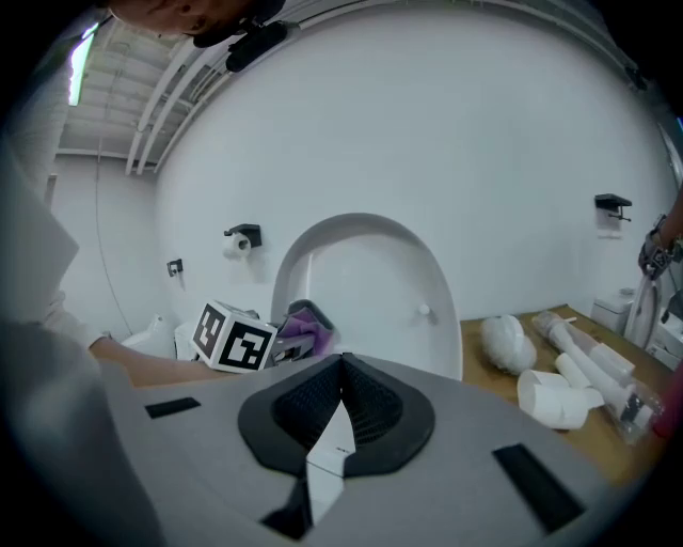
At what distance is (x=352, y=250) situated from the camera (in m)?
0.289

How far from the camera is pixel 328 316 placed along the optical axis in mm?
313

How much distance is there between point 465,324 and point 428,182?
0.475 metres

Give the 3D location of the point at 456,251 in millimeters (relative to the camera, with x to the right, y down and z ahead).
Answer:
(363, -72, 449)

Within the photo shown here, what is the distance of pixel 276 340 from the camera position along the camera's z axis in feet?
0.723

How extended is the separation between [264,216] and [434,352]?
2.591 ft

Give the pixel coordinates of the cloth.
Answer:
[306,324]

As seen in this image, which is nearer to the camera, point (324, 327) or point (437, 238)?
point (324, 327)

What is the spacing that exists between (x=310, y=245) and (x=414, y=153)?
48.0cm

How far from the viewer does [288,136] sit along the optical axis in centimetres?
58.2

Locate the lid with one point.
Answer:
(374, 283)

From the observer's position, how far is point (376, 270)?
270 mm

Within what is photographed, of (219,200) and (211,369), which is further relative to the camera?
(219,200)

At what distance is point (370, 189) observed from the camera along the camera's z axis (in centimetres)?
51.1

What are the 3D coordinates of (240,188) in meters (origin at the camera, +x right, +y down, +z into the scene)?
(-0.539, -0.455, 0.715)

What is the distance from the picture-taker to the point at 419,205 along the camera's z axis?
467 mm

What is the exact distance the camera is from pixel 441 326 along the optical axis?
0.215m

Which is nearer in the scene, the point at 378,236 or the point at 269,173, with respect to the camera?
the point at 378,236

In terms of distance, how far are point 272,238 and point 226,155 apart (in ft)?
2.295
